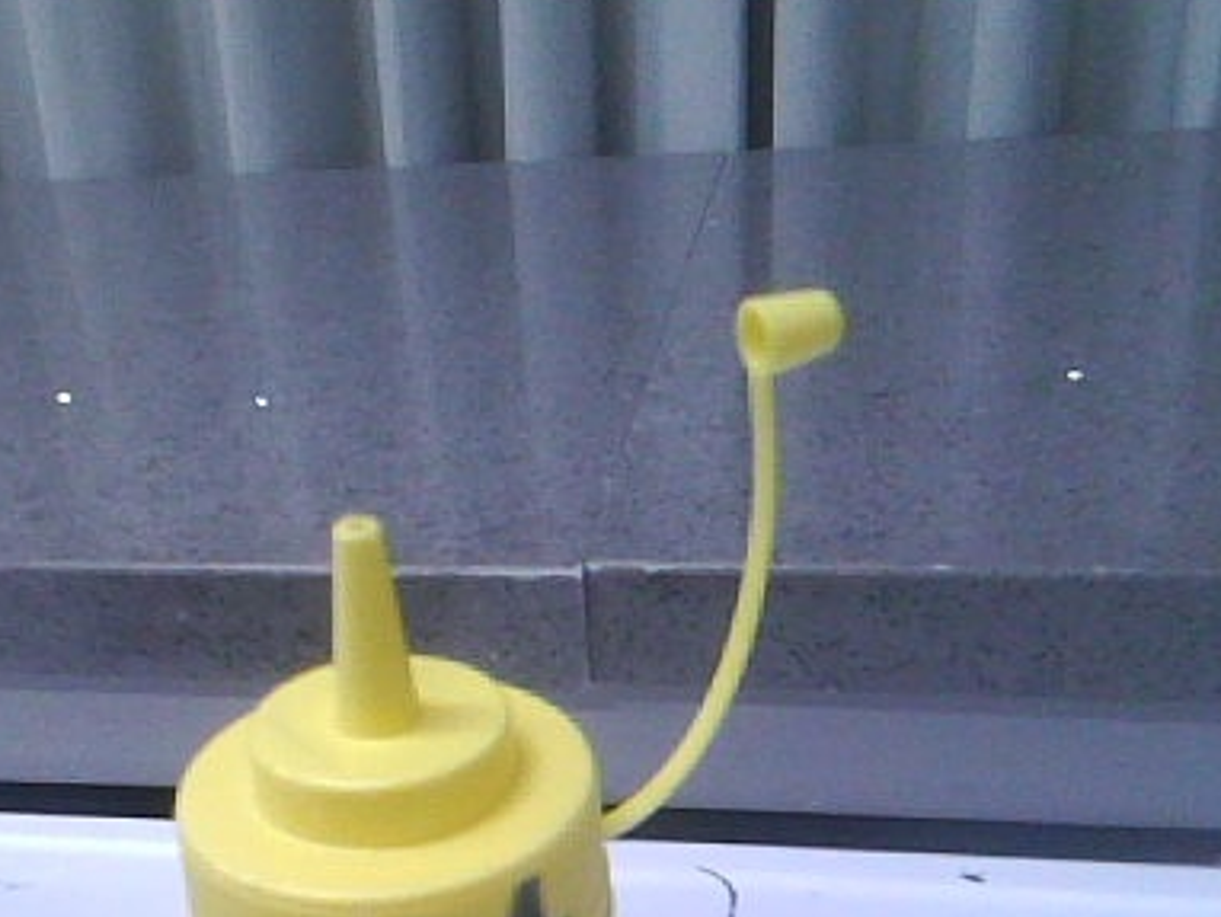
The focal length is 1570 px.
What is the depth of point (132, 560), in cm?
48.4
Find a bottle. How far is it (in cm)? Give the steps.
Pixel: (375, 813)
Opposite edges: (205, 744), (604, 860)
Size in pixels = sqrt((604 - 205)^2 + (860 - 744)^2) = 416 px
True size ≈ 6.3 cm
Distance = focal length * true size / size in pixels = 1570 * 6.3 / 416 = 23.8 cm
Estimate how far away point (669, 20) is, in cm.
97.8
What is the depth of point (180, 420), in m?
0.602
